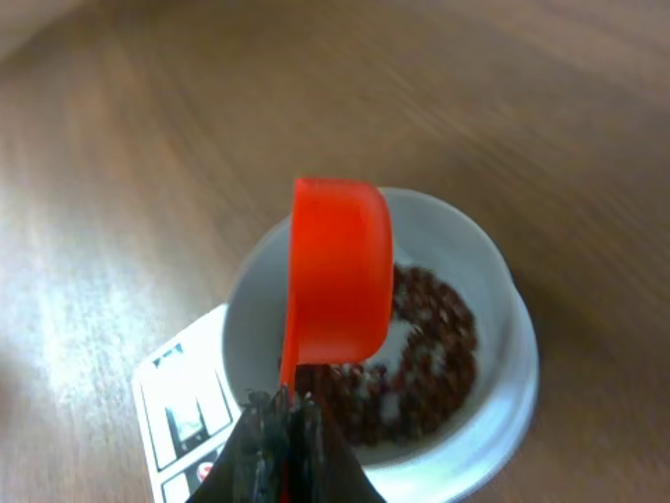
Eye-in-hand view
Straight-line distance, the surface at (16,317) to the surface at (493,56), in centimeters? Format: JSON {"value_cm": 45.7}
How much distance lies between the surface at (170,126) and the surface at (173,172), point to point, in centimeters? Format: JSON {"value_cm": 7.2}
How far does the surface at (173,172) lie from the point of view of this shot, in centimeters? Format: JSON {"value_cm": 41.2}
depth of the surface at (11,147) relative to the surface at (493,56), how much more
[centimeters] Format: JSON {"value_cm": 19.0}
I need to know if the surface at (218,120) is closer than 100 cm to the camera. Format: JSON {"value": true}
